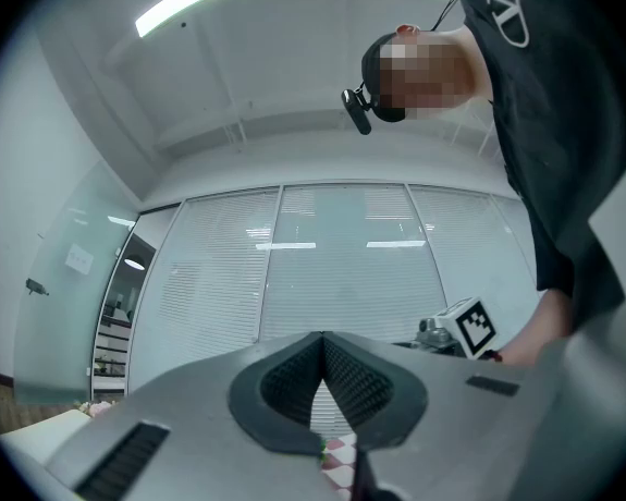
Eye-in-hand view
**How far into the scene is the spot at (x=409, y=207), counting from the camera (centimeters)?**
119.5 cm

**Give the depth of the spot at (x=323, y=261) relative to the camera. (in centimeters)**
101.7 cm

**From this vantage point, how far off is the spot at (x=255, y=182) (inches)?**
60.6 in

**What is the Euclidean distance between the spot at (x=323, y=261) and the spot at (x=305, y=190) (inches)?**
29.0 in

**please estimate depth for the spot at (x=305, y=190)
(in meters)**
1.407 m

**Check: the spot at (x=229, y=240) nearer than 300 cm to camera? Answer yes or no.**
yes

